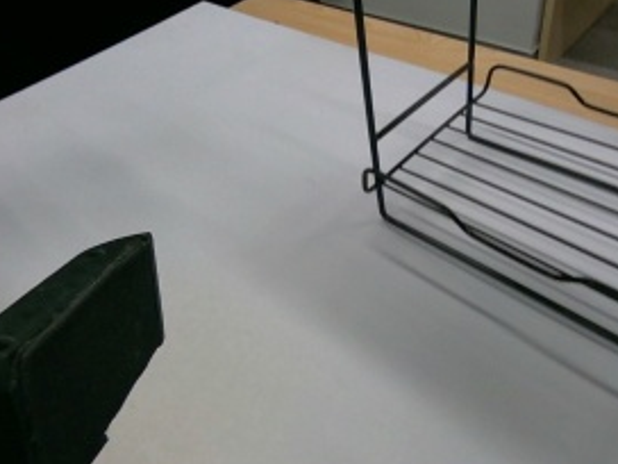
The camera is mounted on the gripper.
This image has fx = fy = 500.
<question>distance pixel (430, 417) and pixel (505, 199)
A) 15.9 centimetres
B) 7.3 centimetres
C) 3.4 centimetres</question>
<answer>A</answer>
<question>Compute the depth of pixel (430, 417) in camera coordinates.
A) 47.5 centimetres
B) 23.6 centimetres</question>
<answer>B</answer>
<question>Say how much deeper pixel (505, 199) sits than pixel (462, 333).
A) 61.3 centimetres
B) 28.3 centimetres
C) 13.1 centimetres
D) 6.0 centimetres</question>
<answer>D</answer>
